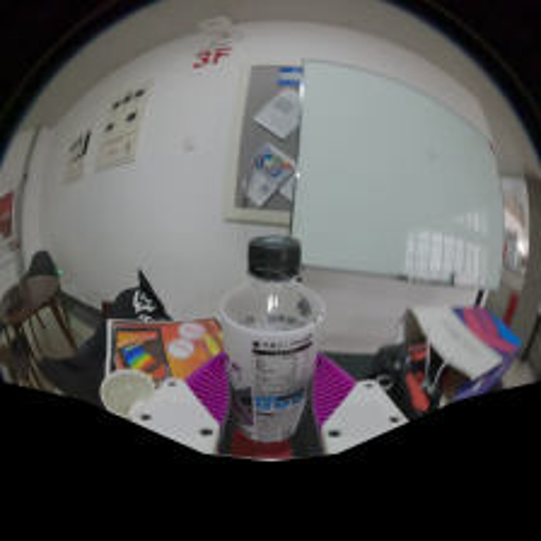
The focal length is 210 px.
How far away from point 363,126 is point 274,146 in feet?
1.702

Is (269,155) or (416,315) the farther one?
(269,155)

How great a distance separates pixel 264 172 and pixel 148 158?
0.800 meters

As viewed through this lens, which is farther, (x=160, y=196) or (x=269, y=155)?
(x=160, y=196)

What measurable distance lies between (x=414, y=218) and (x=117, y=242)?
5.826 feet

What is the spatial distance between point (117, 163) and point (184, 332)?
1.466 m

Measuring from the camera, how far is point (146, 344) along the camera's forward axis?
378mm

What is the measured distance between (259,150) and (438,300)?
1432 mm

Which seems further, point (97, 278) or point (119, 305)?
point (97, 278)

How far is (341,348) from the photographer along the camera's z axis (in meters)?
1.223

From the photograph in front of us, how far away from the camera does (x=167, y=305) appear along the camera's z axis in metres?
1.325

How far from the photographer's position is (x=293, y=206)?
65.7 centimetres

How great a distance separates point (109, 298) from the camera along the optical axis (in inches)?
55.59

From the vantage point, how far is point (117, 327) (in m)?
0.378

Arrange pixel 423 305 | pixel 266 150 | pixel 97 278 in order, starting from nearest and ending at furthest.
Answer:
pixel 266 150 → pixel 423 305 → pixel 97 278

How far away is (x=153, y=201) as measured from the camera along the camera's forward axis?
1.140m

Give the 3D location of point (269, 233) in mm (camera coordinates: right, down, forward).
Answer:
(-9, -196, 1115)

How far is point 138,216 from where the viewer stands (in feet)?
3.866

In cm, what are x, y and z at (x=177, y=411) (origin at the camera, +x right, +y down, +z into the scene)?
(-4.2, 6.4, 7.1)

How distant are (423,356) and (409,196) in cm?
54.4

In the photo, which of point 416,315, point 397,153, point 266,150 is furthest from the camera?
point 266,150

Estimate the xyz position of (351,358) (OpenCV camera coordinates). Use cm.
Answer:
(17.8, 19.7, 41.5)

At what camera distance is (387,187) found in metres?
0.598
